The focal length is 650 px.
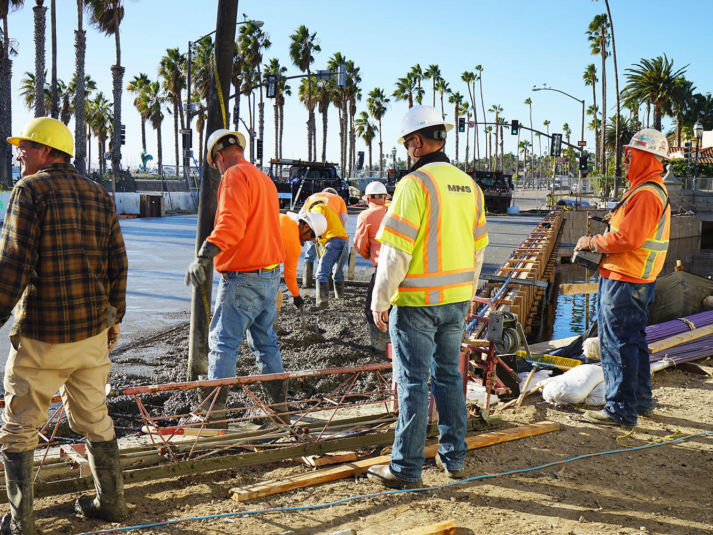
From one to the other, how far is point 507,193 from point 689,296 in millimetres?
30347

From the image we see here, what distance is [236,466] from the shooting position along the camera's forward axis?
3.93m

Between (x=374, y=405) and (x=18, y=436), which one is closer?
(x=18, y=436)

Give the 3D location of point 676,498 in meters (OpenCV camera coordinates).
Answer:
(1.80, 1.30, 3.67)

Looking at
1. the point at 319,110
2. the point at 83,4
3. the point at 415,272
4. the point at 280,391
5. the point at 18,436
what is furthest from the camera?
the point at 319,110

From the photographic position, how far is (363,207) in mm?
31207

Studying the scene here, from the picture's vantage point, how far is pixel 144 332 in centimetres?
788

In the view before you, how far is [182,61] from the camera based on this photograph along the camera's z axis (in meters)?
54.4

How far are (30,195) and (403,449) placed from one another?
7.54ft

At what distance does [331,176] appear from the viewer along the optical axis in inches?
1309

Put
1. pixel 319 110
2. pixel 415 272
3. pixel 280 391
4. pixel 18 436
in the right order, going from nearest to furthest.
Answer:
pixel 18 436 < pixel 415 272 < pixel 280 391 < pixel 319 110

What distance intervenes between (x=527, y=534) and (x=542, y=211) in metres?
39.5

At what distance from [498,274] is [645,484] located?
26.0 feet

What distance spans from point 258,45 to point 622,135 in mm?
35331

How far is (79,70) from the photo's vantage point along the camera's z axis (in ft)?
107

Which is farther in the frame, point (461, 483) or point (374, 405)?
point (374, 405)

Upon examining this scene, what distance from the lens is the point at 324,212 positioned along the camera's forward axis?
961cm

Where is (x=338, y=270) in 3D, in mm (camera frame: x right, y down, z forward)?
(-281, 55, 10342)

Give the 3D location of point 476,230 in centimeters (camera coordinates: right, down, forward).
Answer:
(72, -22, 389)

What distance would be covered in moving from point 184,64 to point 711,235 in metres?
41.6

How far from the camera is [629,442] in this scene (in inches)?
180

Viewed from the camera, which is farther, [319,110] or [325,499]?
[319,110]

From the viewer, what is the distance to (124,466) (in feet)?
12.4
